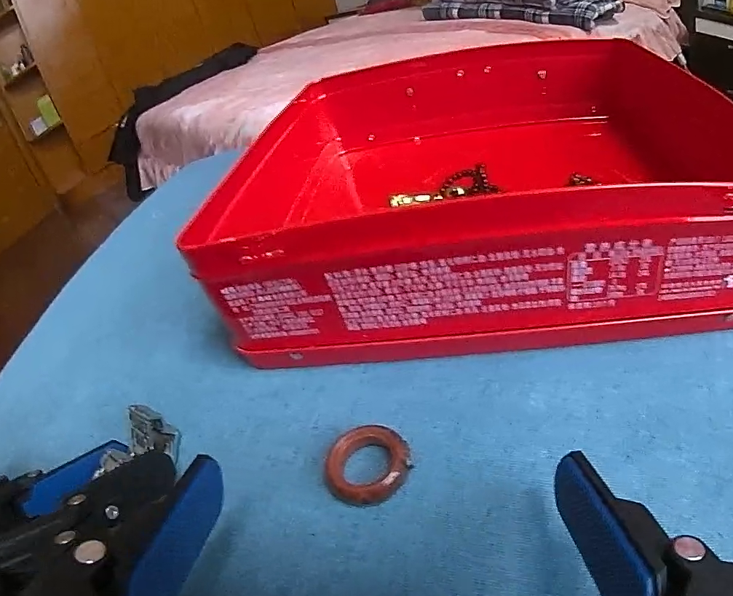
In this image, the depth of the red tin near x=498, y=288 is roughly 14.3 centimeters.
The point at x=509, y=162 appears at a camera distance of 27.8 centimeters.
Compared with the point at x=486, y=291, the point at x=542, y=79 is farther from the lens by 14.0 centimeters.
